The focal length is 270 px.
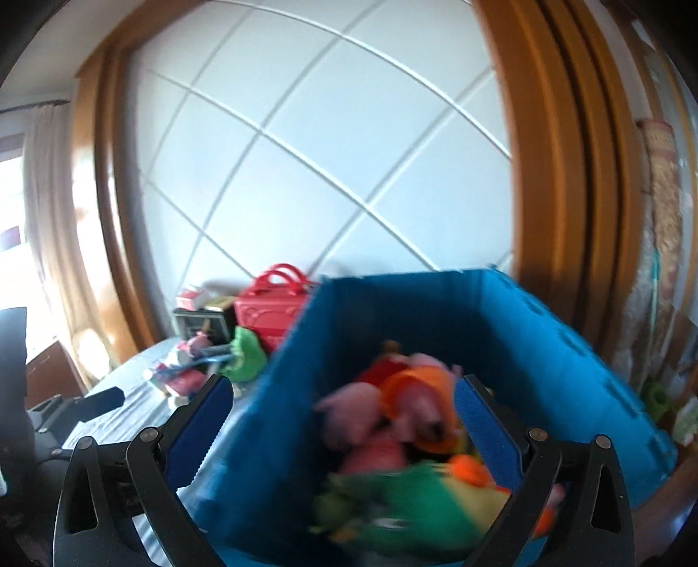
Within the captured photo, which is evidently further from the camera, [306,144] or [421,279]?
[306,144]

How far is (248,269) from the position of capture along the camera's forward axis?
0.906 meters

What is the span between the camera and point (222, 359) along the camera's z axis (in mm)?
733

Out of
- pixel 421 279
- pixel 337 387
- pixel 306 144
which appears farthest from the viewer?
pixel 306 144

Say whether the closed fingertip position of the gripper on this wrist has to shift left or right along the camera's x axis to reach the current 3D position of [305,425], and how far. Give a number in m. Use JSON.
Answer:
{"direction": "left", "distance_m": 0.052}

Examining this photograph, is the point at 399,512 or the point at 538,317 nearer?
the point at 399,512

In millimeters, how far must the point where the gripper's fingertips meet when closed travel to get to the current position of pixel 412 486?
149

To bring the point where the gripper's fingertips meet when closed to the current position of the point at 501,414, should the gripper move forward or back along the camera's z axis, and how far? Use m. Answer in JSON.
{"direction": "back", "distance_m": 0.054}

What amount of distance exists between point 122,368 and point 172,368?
428 mm

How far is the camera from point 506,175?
622 millimetres

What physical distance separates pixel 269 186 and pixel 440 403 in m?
0.767

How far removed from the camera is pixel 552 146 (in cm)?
46.0

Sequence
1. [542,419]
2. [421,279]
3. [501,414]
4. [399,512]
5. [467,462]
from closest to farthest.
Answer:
[501,414]
[399,512]
[467,462]
[542,419]
[421,279]

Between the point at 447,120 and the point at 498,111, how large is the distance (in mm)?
172

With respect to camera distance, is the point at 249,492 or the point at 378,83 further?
the point at 378,83

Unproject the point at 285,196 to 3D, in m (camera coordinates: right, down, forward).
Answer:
(-0.181, -0.316, 0.783)

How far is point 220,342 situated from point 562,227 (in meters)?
1.107

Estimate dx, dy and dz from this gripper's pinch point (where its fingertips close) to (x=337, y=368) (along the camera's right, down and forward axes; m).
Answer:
(-0.015, 0.109, 0.414)

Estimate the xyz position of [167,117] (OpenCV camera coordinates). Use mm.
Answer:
(-713, -729, 726)

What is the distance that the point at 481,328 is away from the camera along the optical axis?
574 millimetres

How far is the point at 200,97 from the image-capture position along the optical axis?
2.241ft

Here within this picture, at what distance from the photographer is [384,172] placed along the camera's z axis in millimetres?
701

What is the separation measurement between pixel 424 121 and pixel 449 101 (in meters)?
0.105

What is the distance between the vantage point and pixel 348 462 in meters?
0.313

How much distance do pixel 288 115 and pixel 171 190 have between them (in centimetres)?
55.8

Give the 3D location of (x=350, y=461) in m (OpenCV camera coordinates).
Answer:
(0.008, 0.219, 0.313)

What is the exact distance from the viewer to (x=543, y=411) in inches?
11.38
